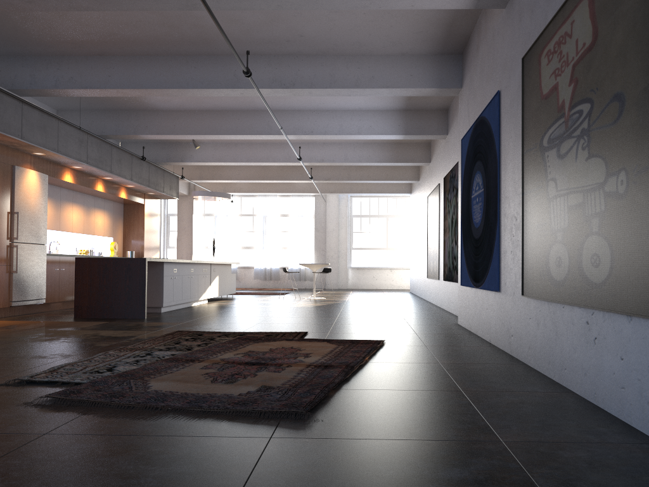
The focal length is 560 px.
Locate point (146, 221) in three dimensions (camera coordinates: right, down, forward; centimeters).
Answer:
(-525, -89, 1461)

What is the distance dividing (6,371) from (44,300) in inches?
245

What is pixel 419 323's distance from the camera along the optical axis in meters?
8.38

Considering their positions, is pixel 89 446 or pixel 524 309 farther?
pixel 524 309

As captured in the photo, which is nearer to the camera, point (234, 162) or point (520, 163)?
point (520, 163)

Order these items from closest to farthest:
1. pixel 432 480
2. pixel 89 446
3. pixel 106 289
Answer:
pixel 432 480, pixel 89 446, pixel 106 289

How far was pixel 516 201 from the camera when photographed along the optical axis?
5.21 m

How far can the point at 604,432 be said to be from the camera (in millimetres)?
2817

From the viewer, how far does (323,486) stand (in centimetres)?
210

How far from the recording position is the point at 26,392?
3.61 meters

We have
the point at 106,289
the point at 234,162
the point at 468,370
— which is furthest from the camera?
the point at 234,162

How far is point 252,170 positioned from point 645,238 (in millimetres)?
15139

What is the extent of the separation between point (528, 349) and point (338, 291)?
604 inches

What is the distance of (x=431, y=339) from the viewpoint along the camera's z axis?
650cm

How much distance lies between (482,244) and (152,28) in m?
5.13

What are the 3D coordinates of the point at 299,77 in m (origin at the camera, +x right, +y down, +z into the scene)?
(-0.73, -2.64, 8.30)

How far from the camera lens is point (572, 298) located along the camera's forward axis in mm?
3760

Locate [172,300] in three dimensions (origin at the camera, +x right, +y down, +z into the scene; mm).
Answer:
(-3274, 828, 10460)

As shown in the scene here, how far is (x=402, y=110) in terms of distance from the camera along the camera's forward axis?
11.1 meters

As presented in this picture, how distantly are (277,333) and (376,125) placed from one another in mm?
5728

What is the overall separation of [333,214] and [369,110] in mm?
11398

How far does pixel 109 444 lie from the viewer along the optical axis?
257cm

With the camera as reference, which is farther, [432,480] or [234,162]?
[234,162]
